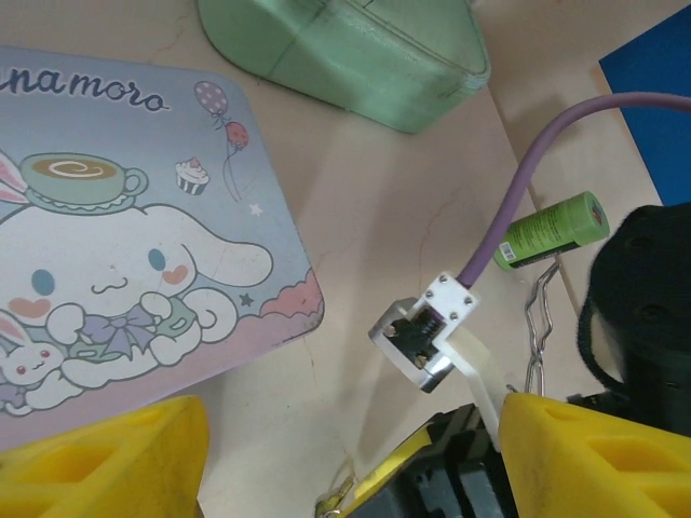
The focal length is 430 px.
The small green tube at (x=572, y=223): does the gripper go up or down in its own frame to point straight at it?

down

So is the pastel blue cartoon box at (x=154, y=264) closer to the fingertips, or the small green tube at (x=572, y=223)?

pastel blue cartoon box

